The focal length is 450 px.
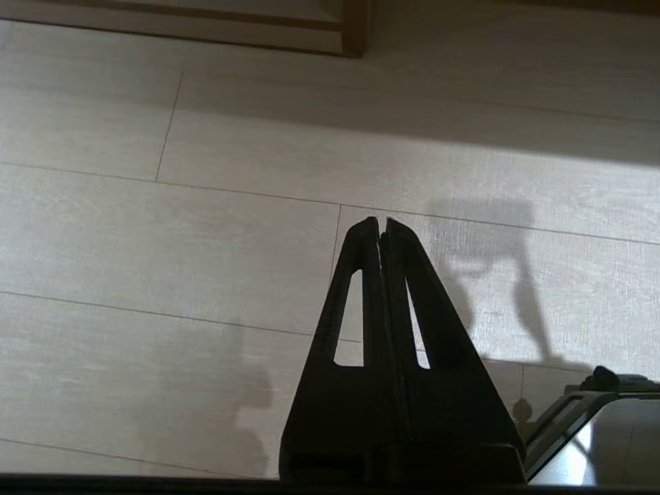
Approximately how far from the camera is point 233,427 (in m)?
0.62

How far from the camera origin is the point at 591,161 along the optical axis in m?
0.67

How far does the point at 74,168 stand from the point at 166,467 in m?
0.47

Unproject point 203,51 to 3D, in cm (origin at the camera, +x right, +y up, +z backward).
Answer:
(-20.7, 32.2, -74.3)

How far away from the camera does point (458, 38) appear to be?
72.7cm

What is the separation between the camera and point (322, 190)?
0.68 meters

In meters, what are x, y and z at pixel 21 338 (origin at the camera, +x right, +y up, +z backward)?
(-0.448, -0.133, -0.656)

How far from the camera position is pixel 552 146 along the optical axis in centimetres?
68.0

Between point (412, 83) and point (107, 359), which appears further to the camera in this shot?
point (412, 83)

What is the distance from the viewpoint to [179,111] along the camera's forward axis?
2.370 feet

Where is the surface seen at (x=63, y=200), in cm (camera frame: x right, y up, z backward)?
(-41.1, 7.3, -69.9)

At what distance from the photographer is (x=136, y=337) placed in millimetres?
648

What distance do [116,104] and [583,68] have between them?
2.463ft

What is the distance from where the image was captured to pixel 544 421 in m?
0.42

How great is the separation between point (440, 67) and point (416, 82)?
0.05 metres

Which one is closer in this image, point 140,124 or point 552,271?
point 552,271

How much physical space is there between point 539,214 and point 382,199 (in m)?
0.23

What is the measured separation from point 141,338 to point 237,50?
1.571 ft

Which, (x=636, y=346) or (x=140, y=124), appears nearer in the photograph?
(x=636, y=346)

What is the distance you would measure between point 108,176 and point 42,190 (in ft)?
0.34

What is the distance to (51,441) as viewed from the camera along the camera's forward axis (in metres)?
0.62
